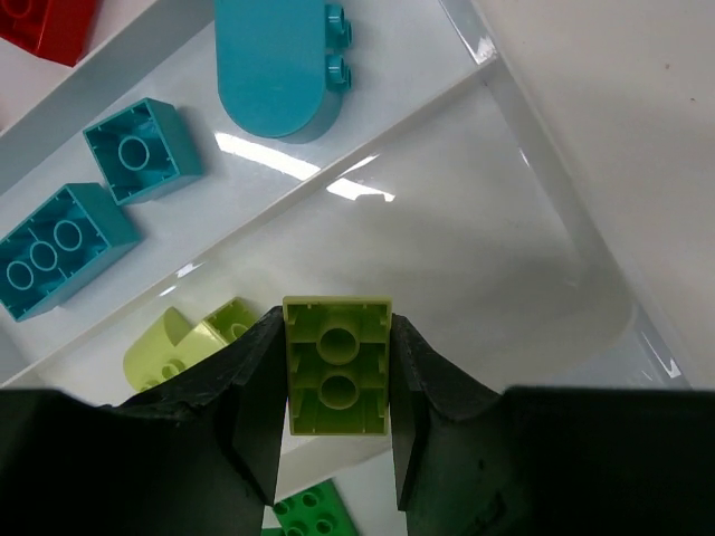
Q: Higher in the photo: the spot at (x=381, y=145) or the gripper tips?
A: the spot at (x=381, y=145)
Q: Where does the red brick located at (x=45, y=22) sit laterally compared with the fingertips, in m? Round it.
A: 0.11 left
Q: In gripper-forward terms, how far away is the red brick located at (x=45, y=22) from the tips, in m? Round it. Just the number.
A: 0.09
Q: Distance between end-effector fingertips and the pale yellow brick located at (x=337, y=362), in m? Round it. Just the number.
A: 0.02
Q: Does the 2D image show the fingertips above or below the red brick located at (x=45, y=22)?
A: below
